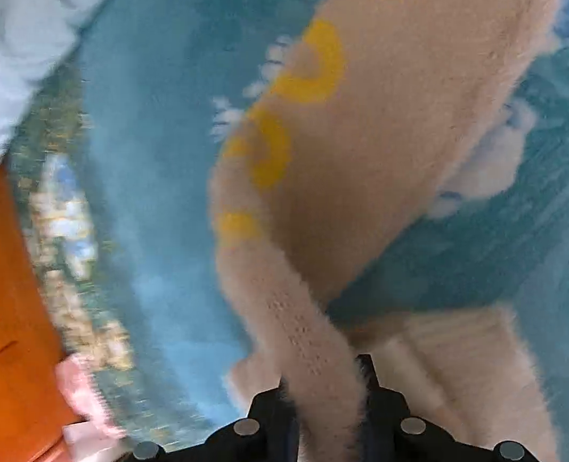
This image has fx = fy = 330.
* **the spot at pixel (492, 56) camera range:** 10.2 centimeters
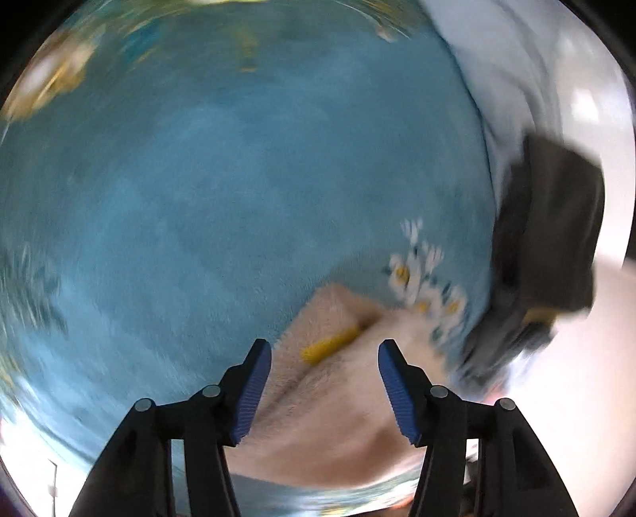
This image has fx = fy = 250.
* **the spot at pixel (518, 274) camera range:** 29.5 centimeters
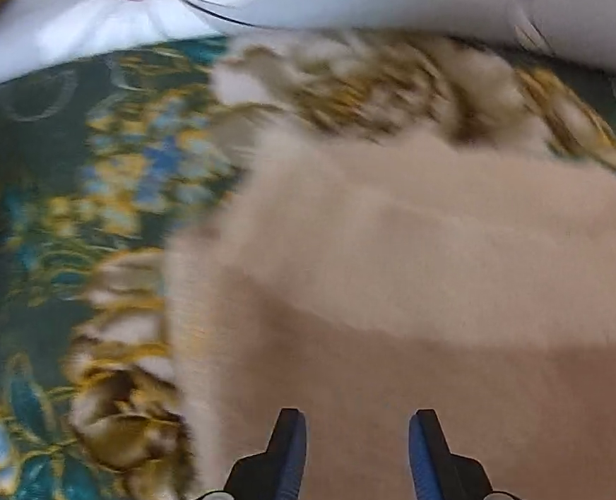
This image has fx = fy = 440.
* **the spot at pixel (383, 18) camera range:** 27.7 centimeters
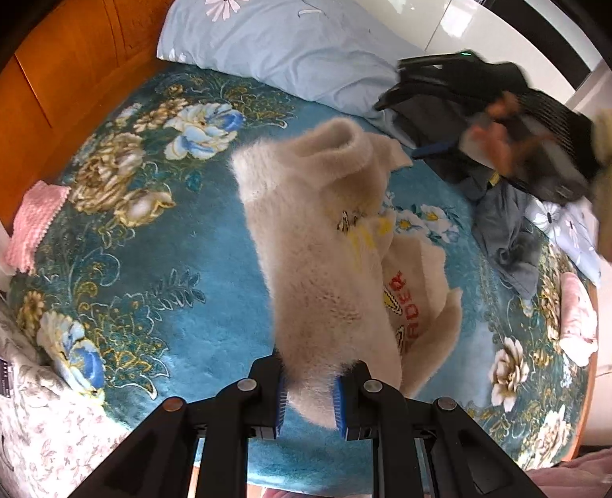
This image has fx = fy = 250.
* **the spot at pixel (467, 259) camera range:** 45.2 centimeters
